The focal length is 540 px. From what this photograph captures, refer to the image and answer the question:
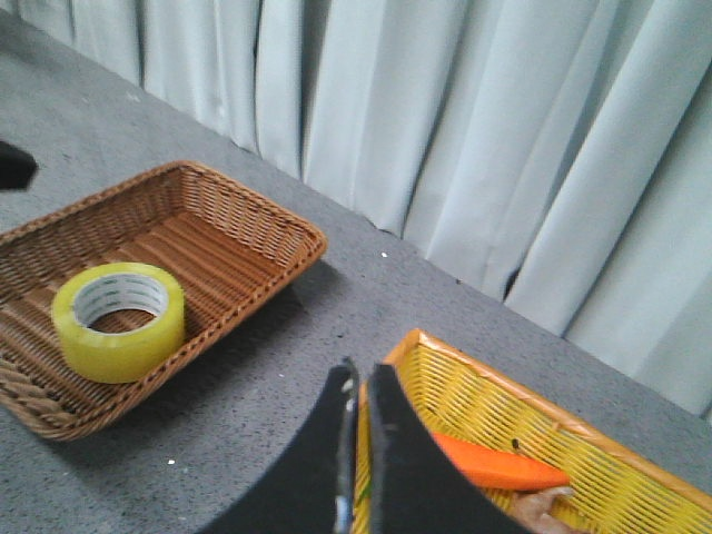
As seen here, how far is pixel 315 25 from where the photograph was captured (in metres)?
0.674

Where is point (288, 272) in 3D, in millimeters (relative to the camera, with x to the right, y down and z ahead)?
(-73, 17, 558)

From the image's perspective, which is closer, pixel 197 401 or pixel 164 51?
pixel 197 401

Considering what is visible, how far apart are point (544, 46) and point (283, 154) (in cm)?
41.4

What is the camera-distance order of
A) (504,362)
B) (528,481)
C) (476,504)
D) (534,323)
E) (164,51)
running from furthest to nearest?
(164,51) → (534,323) → (504,362) → (528,481) → (476,504)

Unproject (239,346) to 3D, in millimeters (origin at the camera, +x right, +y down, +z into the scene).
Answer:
(-124, 93, 559)

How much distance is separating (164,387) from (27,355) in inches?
4.83

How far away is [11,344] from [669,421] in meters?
0.657

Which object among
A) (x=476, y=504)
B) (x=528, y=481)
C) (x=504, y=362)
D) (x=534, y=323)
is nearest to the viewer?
(x=476, y=504)

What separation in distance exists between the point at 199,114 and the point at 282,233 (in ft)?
1.193

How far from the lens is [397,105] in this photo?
2.119 ft

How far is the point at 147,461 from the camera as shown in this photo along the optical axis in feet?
1.486

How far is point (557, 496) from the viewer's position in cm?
46.4

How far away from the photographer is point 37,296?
0.550 metres

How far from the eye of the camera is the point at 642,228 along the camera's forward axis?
0.562m

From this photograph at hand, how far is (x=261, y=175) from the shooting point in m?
0.806

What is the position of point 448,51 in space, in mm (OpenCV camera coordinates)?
(96, -222, 596)

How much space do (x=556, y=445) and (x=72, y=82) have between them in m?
0.909

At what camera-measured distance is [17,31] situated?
1.028 meters

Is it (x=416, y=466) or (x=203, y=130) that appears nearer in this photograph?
(x=416, y=466)

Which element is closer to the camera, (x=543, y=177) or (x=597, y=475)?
(x=597, y=475)

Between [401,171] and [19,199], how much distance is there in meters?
0.473

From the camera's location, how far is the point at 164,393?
504 mm
